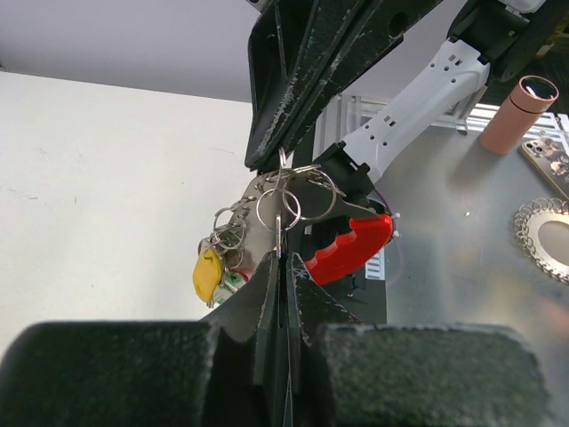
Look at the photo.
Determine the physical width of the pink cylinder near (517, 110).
6.5 centimeters
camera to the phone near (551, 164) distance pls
65.1 centimeters
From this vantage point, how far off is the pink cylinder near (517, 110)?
59.4 centimeters
